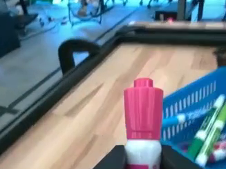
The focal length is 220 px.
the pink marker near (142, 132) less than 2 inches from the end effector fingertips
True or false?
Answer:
true
